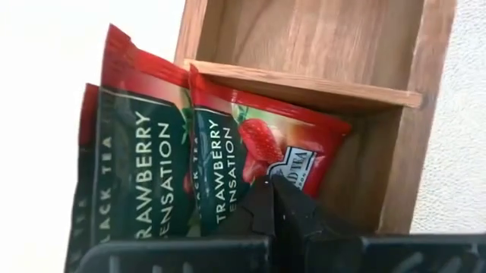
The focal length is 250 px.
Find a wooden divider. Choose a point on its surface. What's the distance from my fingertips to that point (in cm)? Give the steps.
Where the fingertips would meet: at (267, 182), depth ≈ 11.0 cm
Wooden divider: at (304, 87), depth ≈ 8.8 cm
Ahead = object depth − fingertip depth = 8.8 − 11.0 = -2.2 cm
Right of the fingertips ≈ 1.1 cm
Down from the fingertips ≈ -3.8 cm
Straight-line distance = √(ahead² + right² + down²) = √((-2.2)² + 1.1² + (-3.8)²) = 4.5 cm
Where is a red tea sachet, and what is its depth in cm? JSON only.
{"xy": [262, 152], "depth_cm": 10.4}
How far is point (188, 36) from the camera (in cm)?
10.1
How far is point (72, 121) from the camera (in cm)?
13.8
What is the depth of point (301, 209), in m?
0.072
